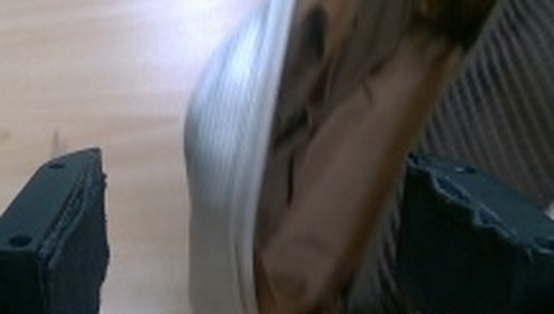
The camera sees point x=52, y=151 at a depth of 8.6 inches.
For point x=151, y=54 versus point x=131, y=266, closer to the camera is point x=131, y=266.
The picture puts point x=111, y=164 at a depth of 8.7 inches.
Along the camera's viewing axis, point x=151, y=116 is 9.5 inches out.
Out of point x=550, y=266 and point x=82, y=16, the one further from the camera is point x=82, y=16.
Point x=550, y=266 lies at a distance from point x=82, y=16 of about 10.1 inches.
In the real scene, point x=52, y=151 and point x=151, y=116 are separated by 1.8 inches, point to point.
